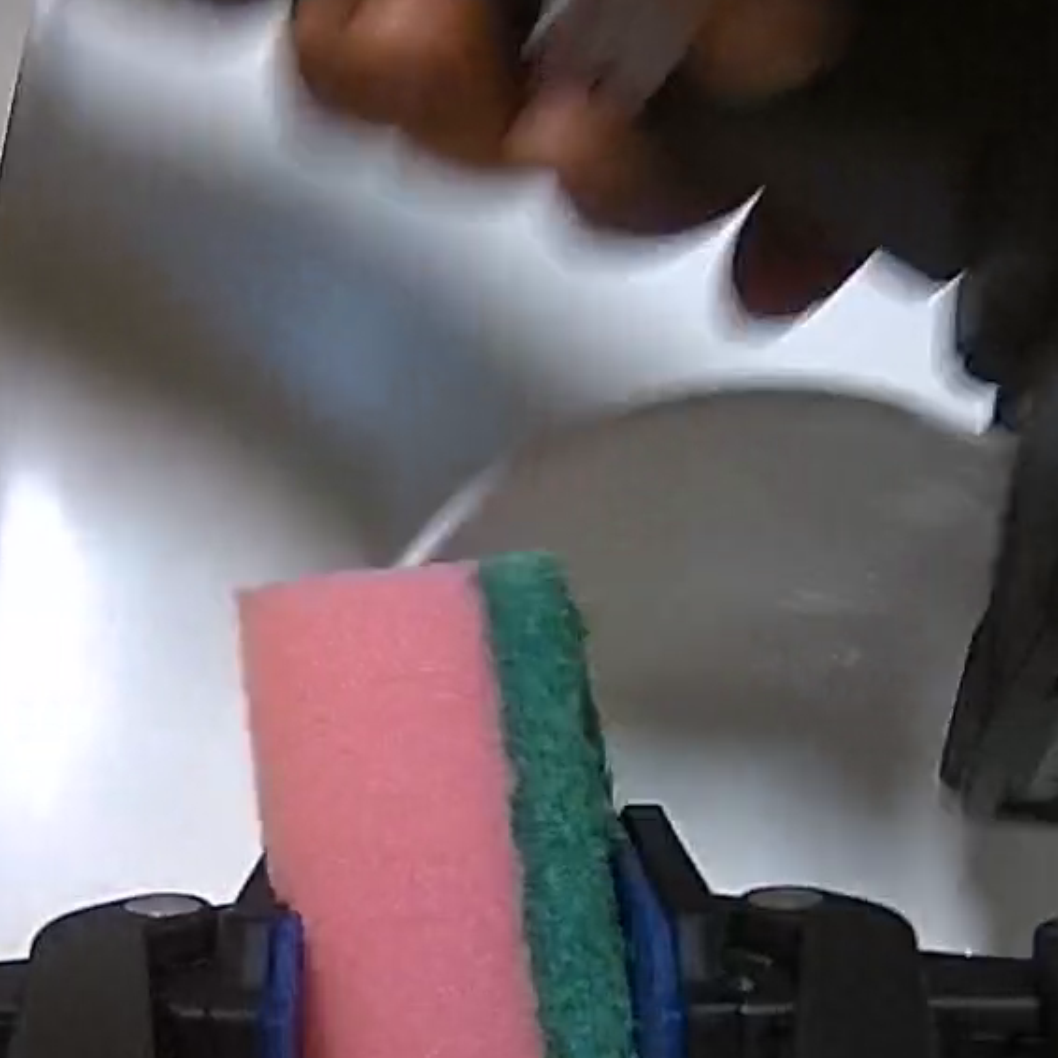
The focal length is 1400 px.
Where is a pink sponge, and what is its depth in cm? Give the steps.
Pixel: (378, 743)
Edges: (295, 913), (522, 888)
Span in pixels = sqrt((522 - 295)^2 + (913 - 888)^2) = 228 px
Real span ≈ 1.8 cm
Distance = focal length * real span / span in pixels = 1400 * 1.8 / 228 = 11.1 cm
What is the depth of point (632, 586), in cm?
27.6
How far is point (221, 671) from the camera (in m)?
0.283
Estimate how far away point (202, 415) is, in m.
0.307
